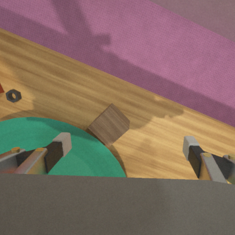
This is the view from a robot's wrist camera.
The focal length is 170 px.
What is the two-direction offset between the gripper axis and the nut at pixel (11, 97)?
A. left 13.9 centimeters, then down 2.4 centimeters B. left 13.9 centimeters, then up 2.4 centimeters C. right 13.9 centimeters, then down 2.4 centimeters D. right 13.9 centimeters, then up 2.4 centimeters
B

How far apart are the jaw tips and the block at pixel (110, 125)?
A. 2.7 centimeters B. 4.5 centimeters C. 1.6 centimeters
B

